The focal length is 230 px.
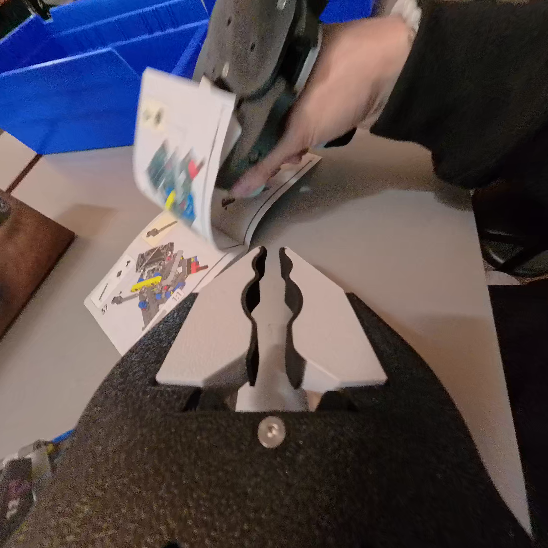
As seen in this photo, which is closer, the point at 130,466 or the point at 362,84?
the point at 130,466

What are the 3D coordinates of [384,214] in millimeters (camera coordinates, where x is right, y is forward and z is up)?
(94, 197, 51)

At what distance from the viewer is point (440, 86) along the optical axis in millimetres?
119

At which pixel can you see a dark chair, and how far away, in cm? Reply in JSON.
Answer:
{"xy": [519, 237], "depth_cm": 20.4}

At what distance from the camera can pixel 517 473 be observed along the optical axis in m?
0.116

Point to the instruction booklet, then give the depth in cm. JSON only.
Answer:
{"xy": [148, 290], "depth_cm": 21.2}

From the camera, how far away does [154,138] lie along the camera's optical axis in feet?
0.493

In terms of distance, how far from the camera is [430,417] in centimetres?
5.6

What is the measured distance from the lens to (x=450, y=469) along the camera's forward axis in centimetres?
4.8

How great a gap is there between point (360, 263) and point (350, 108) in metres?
0.103

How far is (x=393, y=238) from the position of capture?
0.186 meters

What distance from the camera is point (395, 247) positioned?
0.182 m

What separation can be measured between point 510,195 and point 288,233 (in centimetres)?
21.3

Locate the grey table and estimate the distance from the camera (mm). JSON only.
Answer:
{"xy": [385, 267], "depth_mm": 177}

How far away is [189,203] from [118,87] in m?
0.226

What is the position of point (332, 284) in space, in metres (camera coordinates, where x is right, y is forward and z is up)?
(0.026, 0.102, -0.004)

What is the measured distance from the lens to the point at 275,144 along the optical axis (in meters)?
0.139

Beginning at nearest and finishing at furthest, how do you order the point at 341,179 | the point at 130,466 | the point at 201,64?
the point at 130,466 → the point at 201,64 → the point at 341,179

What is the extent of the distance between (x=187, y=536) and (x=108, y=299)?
23.1 centimetres

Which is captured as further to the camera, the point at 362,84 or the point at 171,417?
the point at 362,84
